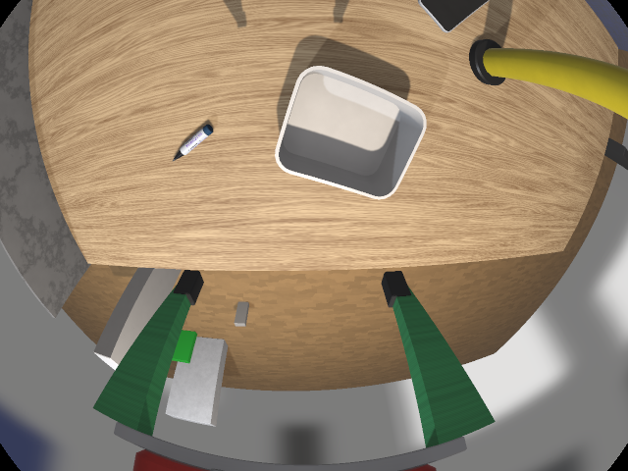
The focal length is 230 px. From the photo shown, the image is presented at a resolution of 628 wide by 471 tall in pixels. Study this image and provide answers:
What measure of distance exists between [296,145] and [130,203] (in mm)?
379

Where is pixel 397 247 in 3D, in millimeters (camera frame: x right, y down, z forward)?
(188, 27, 501)

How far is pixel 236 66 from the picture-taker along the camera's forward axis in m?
0.276

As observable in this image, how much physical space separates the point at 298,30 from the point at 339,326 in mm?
2456

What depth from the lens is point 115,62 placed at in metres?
0.224

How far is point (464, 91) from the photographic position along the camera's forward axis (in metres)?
0.301

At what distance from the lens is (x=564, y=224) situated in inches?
19.56

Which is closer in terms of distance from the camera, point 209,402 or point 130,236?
point 130,236

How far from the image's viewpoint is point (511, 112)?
1.021 feet

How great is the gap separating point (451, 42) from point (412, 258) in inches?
18.43

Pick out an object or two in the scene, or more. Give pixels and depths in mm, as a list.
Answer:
- bin (348, 133): 350 mm
- marker (194, 141): 325 mm

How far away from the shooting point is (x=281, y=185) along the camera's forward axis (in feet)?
1.321

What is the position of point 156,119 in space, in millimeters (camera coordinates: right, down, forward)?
(-272, -201, 306)

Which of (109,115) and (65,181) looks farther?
(65,181)

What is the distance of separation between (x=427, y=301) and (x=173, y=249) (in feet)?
7.890

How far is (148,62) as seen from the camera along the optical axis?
0.798 feet

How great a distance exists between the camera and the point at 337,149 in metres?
0.366

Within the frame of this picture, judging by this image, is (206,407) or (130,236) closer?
(130,236)
